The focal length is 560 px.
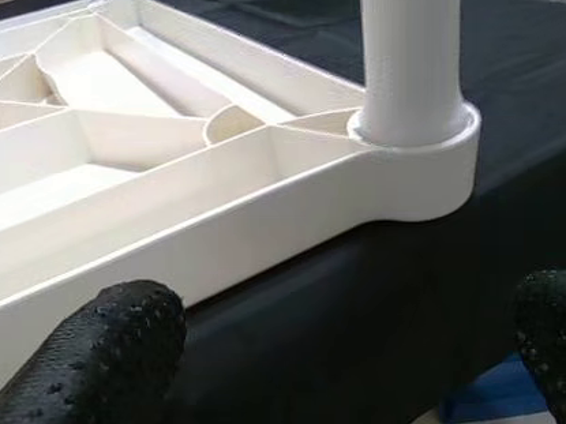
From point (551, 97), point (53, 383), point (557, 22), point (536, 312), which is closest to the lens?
point (53, 383)

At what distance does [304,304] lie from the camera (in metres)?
0.236

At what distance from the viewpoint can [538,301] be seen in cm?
9.1

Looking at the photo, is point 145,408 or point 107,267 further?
point 107,267

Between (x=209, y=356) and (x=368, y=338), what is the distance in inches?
2.88

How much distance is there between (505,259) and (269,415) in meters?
0.137

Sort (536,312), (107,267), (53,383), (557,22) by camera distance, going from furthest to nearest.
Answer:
(557,22) → (107,267) → (536,312) → (53,383)

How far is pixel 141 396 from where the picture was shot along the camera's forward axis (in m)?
0.080

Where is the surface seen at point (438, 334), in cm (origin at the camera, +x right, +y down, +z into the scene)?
(7.5, 6.0, 26.4)

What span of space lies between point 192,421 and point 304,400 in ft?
0.166

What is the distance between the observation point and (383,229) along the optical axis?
251mm

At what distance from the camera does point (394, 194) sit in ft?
0.802

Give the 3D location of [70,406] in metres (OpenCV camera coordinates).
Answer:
(-0.024, 0.022, 0.063)

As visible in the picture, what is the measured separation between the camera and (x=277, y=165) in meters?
0.287

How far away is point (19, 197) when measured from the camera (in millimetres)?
323

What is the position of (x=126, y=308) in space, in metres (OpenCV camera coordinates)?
(-0.024, 0.015, 0.084)

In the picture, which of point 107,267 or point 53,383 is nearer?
point 53,383

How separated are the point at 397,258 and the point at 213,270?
0.273ft

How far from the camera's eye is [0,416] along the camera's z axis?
61 mm

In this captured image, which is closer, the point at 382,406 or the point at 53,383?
the point at 53,383

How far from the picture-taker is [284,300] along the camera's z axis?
235 millimetres

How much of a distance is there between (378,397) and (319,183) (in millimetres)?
111

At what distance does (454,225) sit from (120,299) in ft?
0.656
